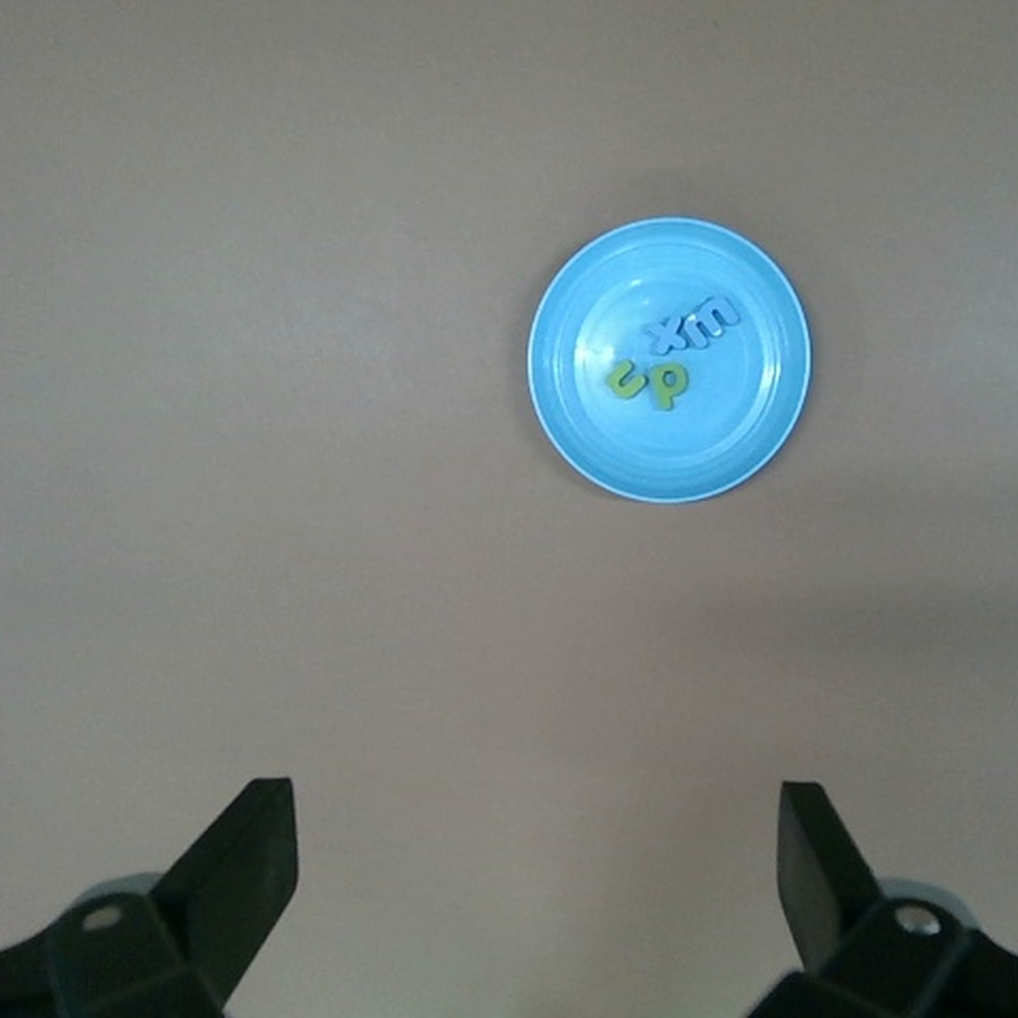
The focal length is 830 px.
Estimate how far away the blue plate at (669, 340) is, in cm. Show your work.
Physical size ≈ 19.9 cm
Opposite edges: (669, 219), (669, 501)
Apparent size = 501 - 219 = 282 px
Depth = focal length · physical size / apparent size = 830 · 19.9 / 282 = 58.6 cm
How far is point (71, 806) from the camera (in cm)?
68.1
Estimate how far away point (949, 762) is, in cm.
63.8
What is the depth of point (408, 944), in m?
0.684
